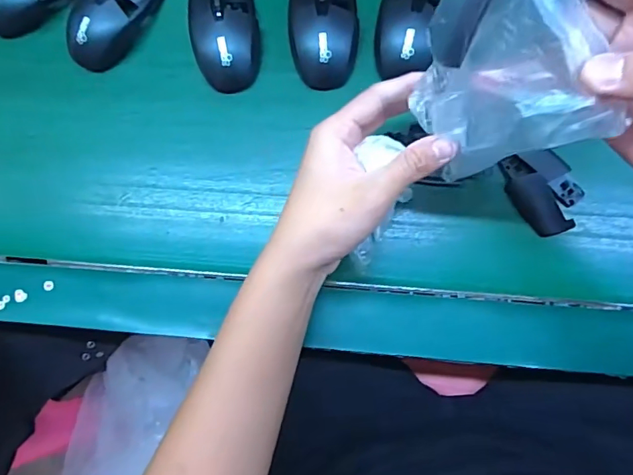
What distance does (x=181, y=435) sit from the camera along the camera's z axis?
31.4 cm

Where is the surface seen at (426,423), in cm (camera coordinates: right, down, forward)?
(10.9, 18.5, 47.3)

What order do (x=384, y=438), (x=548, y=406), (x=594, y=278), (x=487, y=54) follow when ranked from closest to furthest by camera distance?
1. (x=487, y=54)
2. (x=594, y=278)
3. (x=384, y=438)
4. (x=548, y=406)

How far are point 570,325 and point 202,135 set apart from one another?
0.34 meters

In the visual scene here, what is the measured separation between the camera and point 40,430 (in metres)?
1.14

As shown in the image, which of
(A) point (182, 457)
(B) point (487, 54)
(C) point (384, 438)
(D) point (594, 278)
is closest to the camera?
(B) point (487, 54)

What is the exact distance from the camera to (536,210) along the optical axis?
0.38 metres

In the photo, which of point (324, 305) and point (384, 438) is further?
point (384, 438)

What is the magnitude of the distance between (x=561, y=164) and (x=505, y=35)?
0.20 m

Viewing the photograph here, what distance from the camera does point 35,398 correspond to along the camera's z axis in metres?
0.61

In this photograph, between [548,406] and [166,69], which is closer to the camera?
[166,69]

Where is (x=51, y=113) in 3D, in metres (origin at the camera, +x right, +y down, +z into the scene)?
(-0.239, -0.112, 0.427)

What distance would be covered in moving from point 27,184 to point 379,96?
32.1cm

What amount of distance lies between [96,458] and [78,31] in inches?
27.18

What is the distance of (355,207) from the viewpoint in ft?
0.95

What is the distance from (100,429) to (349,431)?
53.6cm

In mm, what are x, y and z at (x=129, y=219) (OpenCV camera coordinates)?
(-163, -16, 413)

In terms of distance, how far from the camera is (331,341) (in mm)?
405

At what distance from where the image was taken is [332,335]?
40.5 cm

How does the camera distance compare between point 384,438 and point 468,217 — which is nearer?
point 468,217

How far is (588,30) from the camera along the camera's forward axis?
212 mm

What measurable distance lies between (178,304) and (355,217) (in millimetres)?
186

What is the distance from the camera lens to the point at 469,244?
1.309 ft
